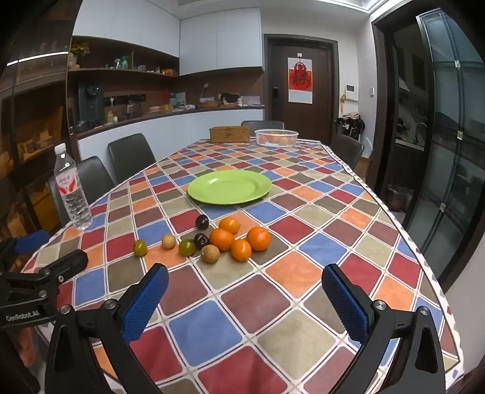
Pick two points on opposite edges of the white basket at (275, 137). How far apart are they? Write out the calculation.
Real span ≈ 23.9 cm
Edges: (255, 138), (297, 138)
Span in pixels = 297 - 255 = 42 px
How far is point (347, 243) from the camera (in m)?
0.302
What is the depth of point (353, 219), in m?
0.369
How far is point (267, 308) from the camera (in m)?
0.207
